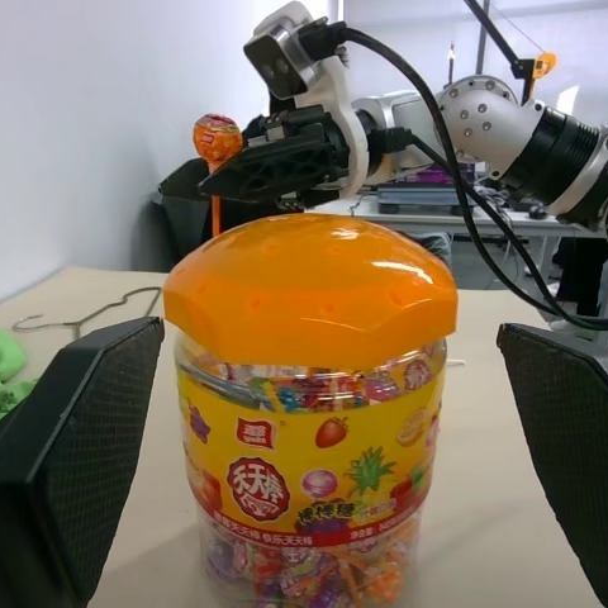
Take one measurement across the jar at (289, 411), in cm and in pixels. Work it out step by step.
True span ≈ 11.7 cm
Edge pixels: (181, 411), (440, 411)
Span in pixels = 440 − 181 = 259 px
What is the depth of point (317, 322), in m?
0.194
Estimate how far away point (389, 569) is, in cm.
24.5
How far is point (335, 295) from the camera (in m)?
0.194
